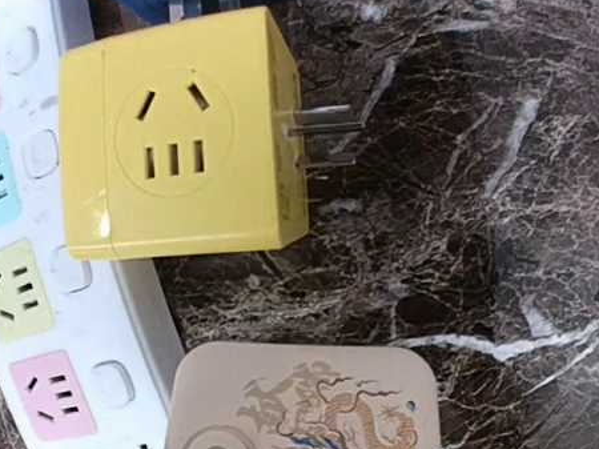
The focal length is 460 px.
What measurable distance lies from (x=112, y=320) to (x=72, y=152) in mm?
59

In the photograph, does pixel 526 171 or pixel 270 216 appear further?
pixel 526 171

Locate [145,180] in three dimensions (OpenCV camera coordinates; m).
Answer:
(-0.037, -0.011, 0.105)

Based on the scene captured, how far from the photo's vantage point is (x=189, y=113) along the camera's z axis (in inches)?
4.02

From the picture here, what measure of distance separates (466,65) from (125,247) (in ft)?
0.418

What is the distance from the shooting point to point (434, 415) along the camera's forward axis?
84 mm

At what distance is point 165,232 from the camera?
0.105 meters

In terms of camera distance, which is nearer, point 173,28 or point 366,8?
point 173,28

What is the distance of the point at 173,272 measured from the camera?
0.550ft

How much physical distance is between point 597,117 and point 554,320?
0.258ft

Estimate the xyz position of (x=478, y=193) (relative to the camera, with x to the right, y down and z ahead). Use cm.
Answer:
(6.3, -1.1, 15.2)

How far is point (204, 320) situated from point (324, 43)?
0.111 meters

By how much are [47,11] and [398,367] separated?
0.164 metres

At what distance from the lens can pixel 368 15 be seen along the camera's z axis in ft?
0.505

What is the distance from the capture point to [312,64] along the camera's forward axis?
15.7cm

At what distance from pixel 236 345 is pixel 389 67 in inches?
4.36

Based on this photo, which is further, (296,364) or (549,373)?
(549,373)

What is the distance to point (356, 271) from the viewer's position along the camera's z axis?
15.9cm

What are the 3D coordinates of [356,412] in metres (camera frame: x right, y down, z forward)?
(0.011, 0.037, 0.084)

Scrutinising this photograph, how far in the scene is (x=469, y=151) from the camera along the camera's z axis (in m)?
0.152

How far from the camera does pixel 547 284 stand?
0.150m
